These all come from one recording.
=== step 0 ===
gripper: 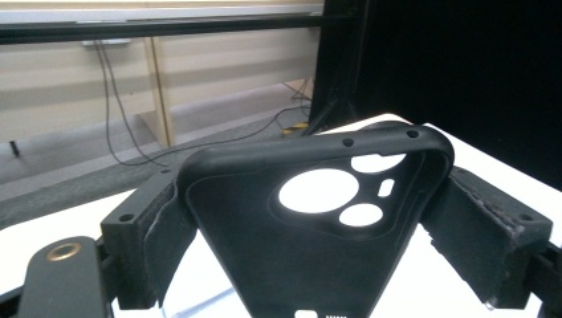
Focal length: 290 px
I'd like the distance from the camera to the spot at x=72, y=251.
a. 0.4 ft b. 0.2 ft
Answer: b. 0.2 ft
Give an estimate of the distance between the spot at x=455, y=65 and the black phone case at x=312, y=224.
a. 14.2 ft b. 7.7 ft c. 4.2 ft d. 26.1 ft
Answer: c. 4.2 ft
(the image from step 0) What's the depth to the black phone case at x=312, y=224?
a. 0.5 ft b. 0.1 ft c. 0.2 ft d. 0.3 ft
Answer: d. 0.3 ft
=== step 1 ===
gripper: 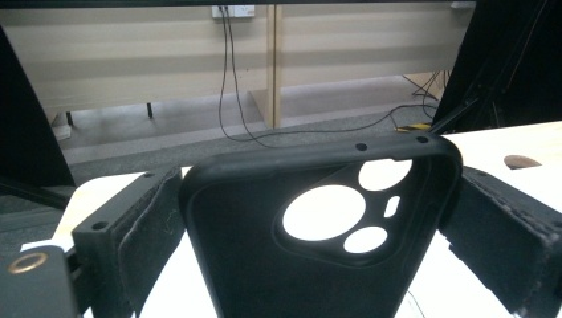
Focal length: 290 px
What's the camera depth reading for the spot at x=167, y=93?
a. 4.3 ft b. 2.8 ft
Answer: a. 4.3 ft
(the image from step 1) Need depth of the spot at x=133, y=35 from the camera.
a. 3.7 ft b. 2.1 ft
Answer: a. 3.7 ft
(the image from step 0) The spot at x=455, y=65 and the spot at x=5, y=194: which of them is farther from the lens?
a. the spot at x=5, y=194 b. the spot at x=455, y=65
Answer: a. the spot at x=5, y=194
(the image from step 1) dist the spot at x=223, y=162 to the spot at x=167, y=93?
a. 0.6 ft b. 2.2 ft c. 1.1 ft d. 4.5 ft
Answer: d. 4.5 ft
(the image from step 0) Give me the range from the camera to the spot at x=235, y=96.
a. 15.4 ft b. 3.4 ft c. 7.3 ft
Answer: c. 7.3 ft
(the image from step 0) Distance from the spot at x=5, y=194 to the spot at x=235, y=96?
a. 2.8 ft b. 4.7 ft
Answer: b. 4.7 ft
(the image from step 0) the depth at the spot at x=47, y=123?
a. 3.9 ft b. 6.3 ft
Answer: a. 3.9 ft
